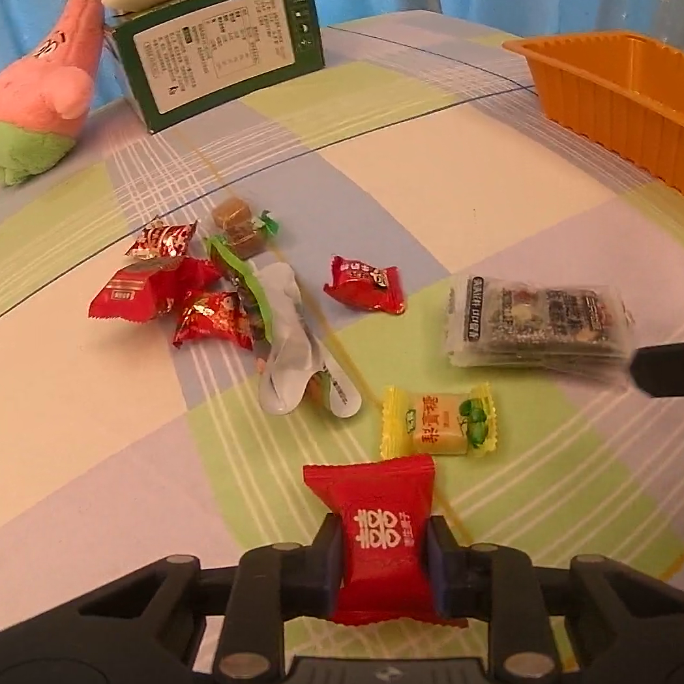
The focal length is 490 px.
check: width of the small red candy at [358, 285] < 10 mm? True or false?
False

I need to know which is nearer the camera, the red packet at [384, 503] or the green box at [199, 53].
The red packet

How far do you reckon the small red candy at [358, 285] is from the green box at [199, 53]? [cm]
35.7 cm

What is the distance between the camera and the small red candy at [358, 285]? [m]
0.226 m

